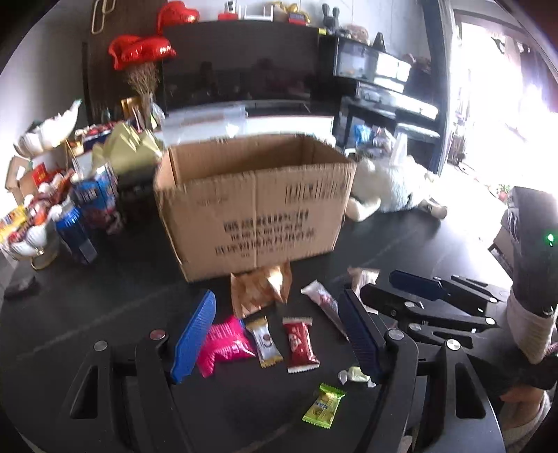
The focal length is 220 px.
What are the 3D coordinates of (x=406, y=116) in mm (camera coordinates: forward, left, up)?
(1421, -1158, 1074)

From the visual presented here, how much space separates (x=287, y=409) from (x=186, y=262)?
20.8 cm

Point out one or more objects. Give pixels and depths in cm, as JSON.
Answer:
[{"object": "green candy", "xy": [323, 404], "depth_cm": 16.5}, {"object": "open cardboard box", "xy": [255, 205], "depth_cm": 22.5}, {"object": "pink packet", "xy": [225, 343], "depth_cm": 20.0}, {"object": "red bar", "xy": [300, 343], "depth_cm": 21.3}, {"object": "small white-brown bar", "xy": [264, 342], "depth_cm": 22.1}, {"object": "long dark bar", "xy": [323, 301], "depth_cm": 25.6}]

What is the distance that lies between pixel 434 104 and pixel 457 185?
97.0cm

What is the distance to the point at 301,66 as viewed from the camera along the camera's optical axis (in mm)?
1294

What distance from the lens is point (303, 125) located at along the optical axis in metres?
1.380

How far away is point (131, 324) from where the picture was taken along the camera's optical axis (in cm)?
22.3

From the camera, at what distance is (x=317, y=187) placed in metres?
0.235

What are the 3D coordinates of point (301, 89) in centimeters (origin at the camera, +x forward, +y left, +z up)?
(143.7, -20.4, 120.6)

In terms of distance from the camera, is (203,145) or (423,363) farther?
(203,145)

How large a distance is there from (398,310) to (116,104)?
1.873 meters

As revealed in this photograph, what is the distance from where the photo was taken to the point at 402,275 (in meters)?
0.171

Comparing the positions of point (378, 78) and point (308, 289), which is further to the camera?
point (378, 78)

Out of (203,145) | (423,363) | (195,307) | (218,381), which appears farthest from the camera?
(203,145)

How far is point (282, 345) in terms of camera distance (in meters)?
0.227

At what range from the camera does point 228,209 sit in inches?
8.53

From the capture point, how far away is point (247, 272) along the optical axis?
0.301m

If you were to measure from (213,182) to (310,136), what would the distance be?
0.684 feet
